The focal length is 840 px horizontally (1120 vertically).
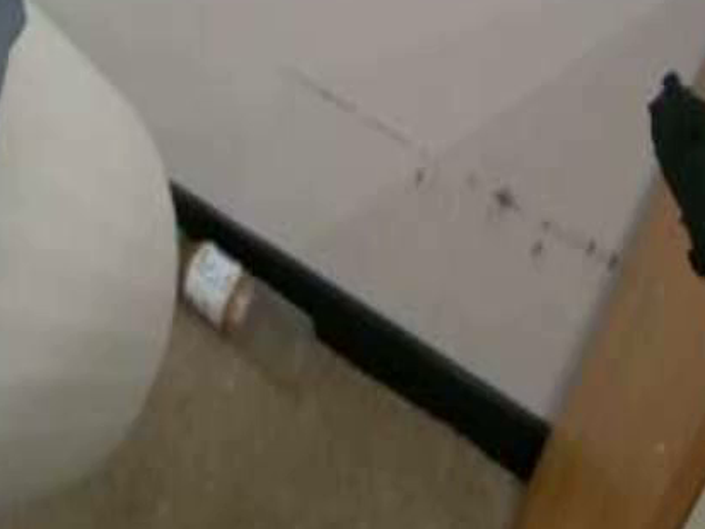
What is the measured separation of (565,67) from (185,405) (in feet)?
1.347

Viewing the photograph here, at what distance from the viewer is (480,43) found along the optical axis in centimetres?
73.1

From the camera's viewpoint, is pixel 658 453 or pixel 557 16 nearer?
pixel 658 453

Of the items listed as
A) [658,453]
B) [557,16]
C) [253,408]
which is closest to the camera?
[658,453]

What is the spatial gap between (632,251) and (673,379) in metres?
0.253

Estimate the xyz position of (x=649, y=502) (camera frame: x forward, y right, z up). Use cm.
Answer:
(46.9, 15.2, -9.0)

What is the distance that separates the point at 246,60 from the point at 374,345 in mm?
257

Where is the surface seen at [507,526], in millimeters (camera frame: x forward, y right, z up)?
(842, 143, -182)

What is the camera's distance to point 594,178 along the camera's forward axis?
74.5cm

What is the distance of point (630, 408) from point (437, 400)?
0.331 meters

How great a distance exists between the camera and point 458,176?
0.788 metres

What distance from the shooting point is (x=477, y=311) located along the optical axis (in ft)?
2.752

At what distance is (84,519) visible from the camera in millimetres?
687

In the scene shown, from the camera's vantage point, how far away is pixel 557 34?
0.706 meters

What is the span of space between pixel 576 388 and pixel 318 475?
23.8cm

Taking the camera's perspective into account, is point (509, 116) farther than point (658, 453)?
Yes

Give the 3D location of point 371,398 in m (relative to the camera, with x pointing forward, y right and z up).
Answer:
(0.881, 0.016, -0.100)

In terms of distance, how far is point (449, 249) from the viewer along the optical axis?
2.695 ft

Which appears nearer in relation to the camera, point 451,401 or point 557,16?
point 557,16

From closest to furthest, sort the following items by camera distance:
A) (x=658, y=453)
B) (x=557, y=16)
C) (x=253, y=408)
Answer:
1. (x=658, y=453)
2. (x=557, y=16)
3. (x=253, y=408)

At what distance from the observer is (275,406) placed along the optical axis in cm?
83.2

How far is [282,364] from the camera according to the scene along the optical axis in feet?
2.808

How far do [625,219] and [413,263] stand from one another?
0.198 meters
